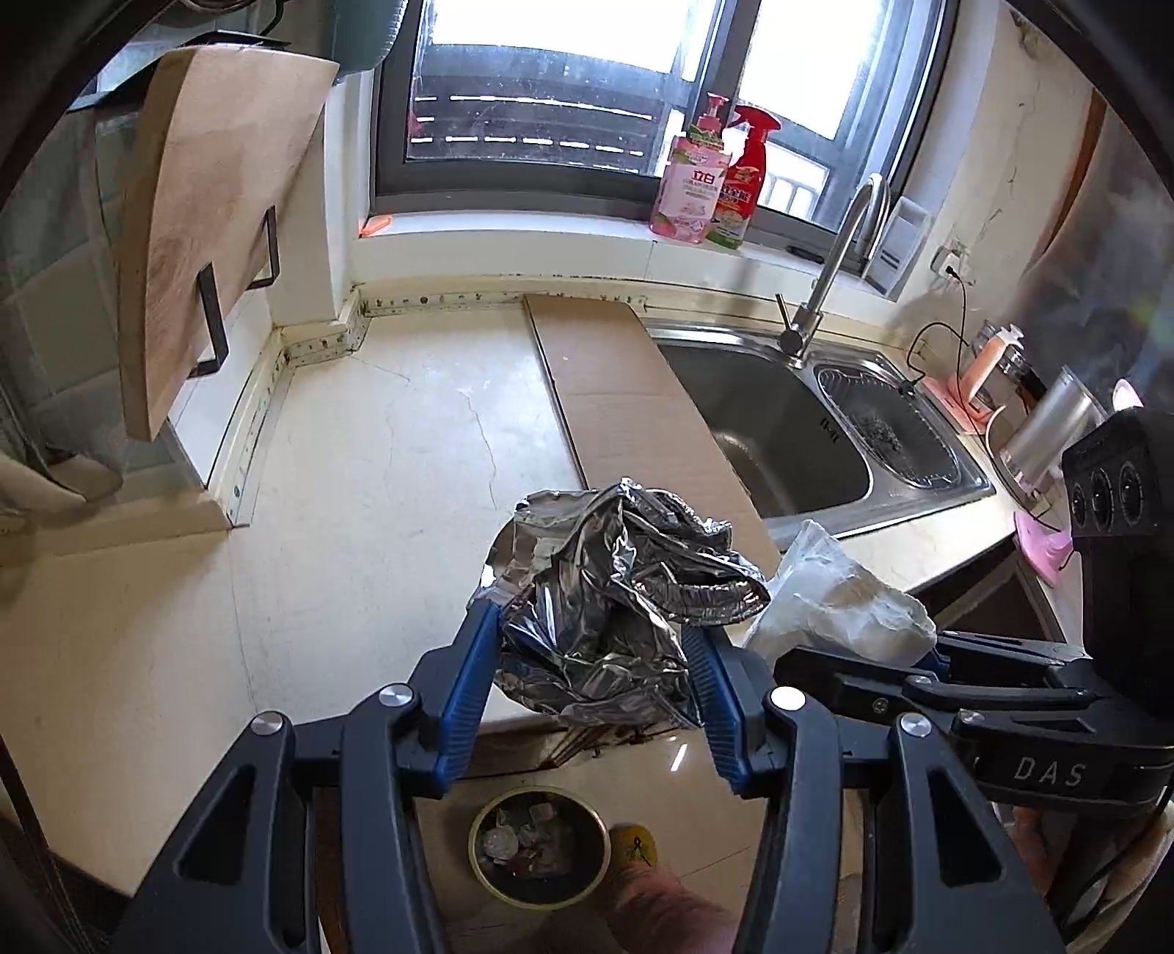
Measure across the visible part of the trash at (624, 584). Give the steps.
True span ≈ 6.1 cm
Edges: (556, 715), (672, 494)
Apparent span = sqrt((672 - 556)^2 + (715 - 494)^2) = 250 px
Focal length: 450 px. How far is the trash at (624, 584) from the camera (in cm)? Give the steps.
Depth = focal length * true span / apparent span = 450 * 6.1 / 250 = 11.0 cm
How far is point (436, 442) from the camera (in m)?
0.409
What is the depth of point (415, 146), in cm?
51.0
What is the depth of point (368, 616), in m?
0.290
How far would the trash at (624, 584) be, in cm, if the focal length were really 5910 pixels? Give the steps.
Depth = focal length * true span / apparent span = 5910 * 6.1 / 250 = 144.2 cm
